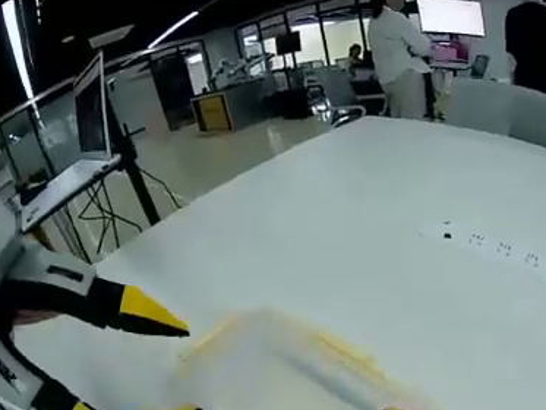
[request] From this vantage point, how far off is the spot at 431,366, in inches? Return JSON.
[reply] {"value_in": 8.5}
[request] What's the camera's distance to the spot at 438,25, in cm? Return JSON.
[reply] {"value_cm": 190.7}
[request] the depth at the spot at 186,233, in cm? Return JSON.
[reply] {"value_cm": 53.6}
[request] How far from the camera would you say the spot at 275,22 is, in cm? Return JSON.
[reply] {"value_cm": 496.0}
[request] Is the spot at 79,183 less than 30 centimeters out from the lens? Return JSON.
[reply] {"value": false}
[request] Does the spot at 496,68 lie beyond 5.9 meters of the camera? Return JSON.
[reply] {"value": false}
